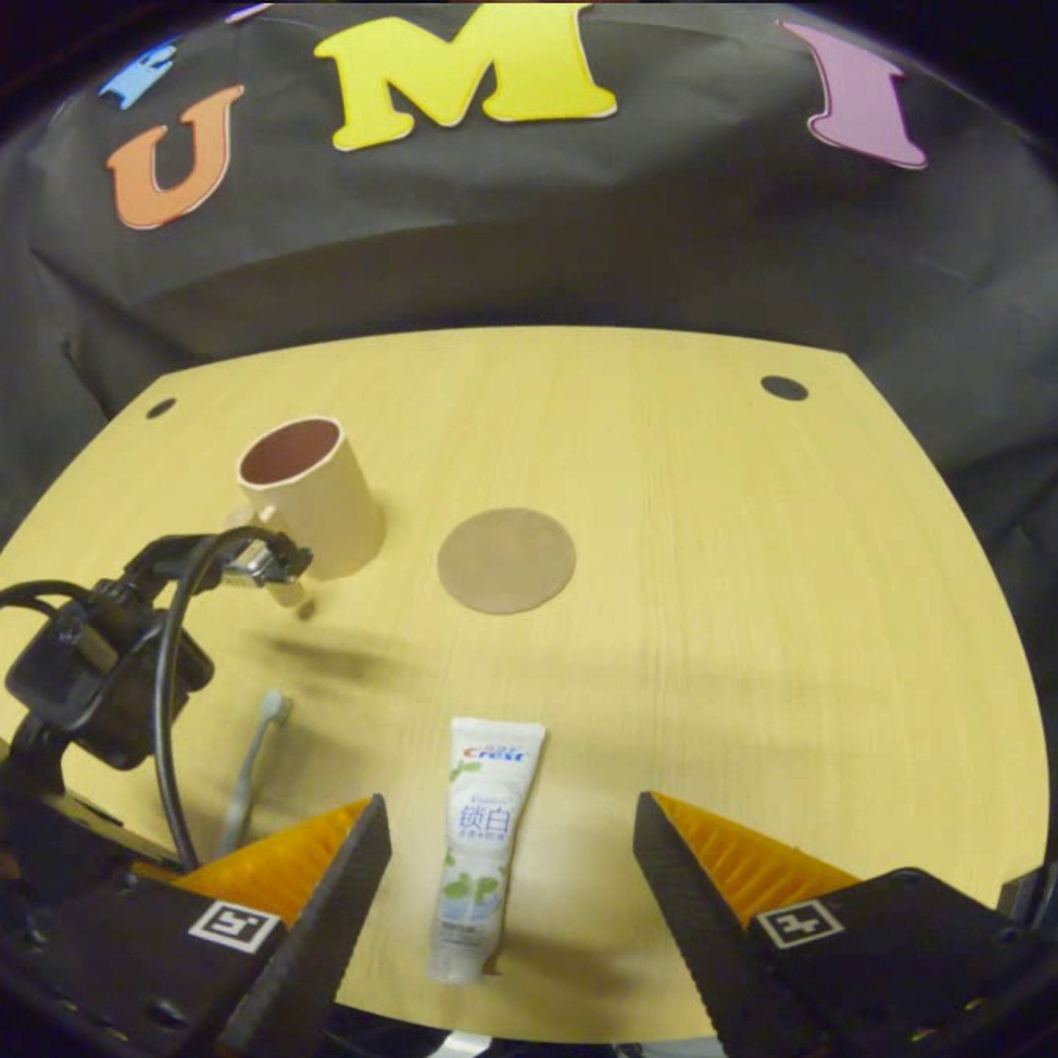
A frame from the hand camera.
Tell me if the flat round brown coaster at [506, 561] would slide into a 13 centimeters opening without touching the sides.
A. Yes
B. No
A. Yes
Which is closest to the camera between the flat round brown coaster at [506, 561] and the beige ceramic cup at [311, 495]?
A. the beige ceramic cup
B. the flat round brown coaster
A. the beige ceramic cup
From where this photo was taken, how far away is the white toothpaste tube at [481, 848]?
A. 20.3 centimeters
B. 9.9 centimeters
A. 20.3 centimeters
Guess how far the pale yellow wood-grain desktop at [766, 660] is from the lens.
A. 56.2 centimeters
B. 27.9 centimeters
B. 27.9 centimeters
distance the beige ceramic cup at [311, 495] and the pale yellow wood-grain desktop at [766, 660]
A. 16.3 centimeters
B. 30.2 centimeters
B. 30.2 centimeters
